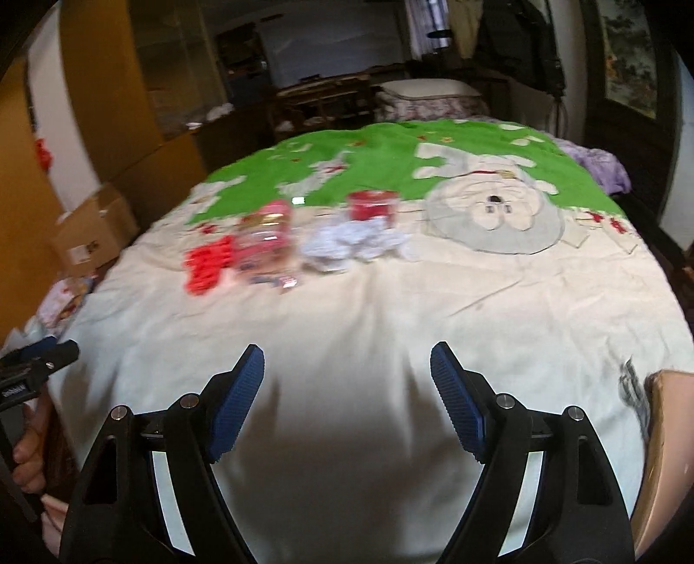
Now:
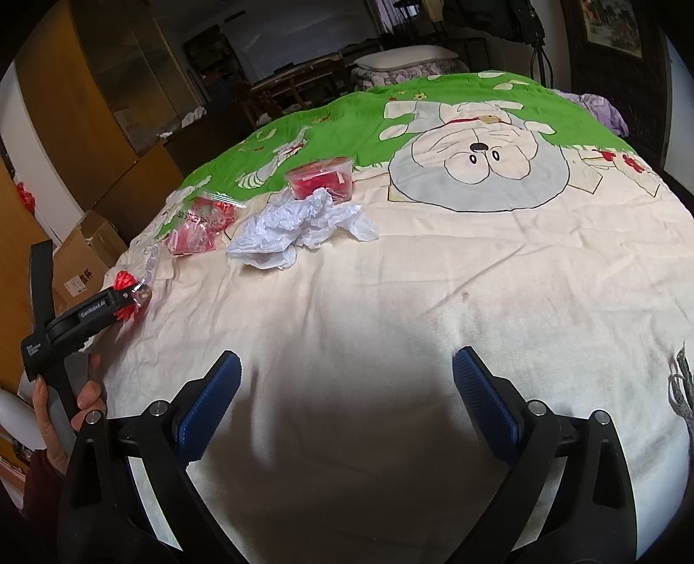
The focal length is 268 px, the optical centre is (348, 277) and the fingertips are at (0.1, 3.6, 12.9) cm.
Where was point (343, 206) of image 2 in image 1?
[393, 232]
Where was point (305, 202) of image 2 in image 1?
[366, 224]
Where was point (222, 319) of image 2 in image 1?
[285, 305]
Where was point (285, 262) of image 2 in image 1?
[343, 267]
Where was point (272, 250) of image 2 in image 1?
[336, 256]
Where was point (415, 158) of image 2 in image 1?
[445, 200]
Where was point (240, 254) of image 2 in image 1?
[310, 256]
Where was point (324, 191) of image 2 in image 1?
[383, 219]
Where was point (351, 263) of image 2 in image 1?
[399, 276]
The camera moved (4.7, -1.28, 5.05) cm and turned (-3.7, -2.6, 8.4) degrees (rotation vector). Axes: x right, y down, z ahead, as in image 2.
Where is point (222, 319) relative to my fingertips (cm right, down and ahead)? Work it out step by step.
Match in image 1: (285, 305)
Lens distortion: too large to triangulate
Depth ≈ 16.9 cm
Right of the camera ≈ -8.7 cm
Down from the camera ≈ 2.9 cm
From the fingertips = (right, down, depth) - fingertips = (-8.7, 2.9, 16.9) - (0.1, 3.6, 12.9) = (-8.8, -0.7, 4.0) cm
Between the fingers? no
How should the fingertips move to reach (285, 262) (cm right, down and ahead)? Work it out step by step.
Match in image 1: (343, 267)
Lens distortion: small
Corrected for the turn = (343, 267) rotated by (3.7, 2.6, -8.4) degrees = (352, 250)
Parallax in x = 352 - 285 = 67 px
Pixels from centre = 352 - 348 = 4 px
Depth = (focal length × move right - pixels from centre × move ahead) / parallax = (268 × 4.7 - 4 × 5.05) / 67 = (1259.6 - 20.2) / 67 = 1239.4 / 67 = 18.5 cm
Right of the camera = (x - centre x) × depth / focal length = (285 - 348) × 18.5 / 268 = -4.3 cm
Down from the camera = (y - centre y) × depth / focal length = (262 - 277) × 18.5 / 268 = -1.0 cm
From the fingertips = (right, down, depth) - fingertips = (-4.3, -1.0, 18.5) - (0.1, 3.6, 12.9) = (-4.4, -4.6, 5.6) cm
Between the fingers? no
